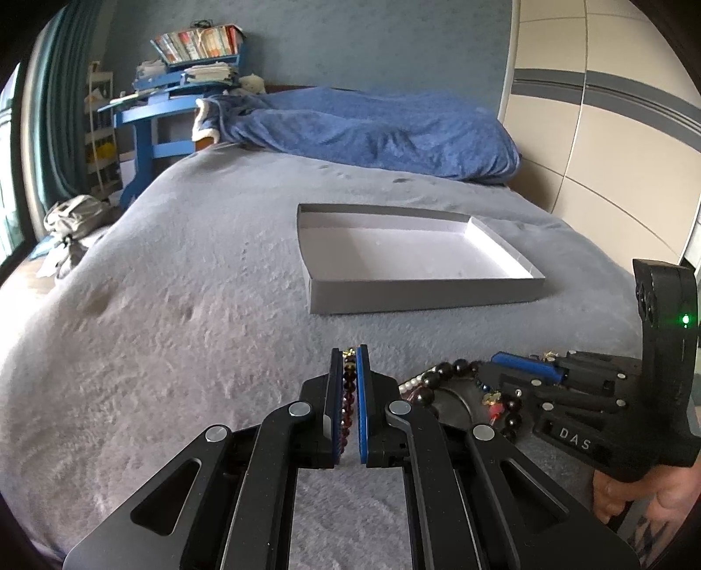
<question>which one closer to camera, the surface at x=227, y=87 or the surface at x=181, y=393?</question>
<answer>the surface at x=181, y=393</answer>
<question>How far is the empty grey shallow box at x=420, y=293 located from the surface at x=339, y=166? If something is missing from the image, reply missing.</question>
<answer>67.8 centimeters</answer>
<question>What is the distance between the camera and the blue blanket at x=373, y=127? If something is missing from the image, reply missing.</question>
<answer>93.6 centimeters</answer>
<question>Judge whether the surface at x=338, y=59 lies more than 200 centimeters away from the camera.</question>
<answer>no</answer>
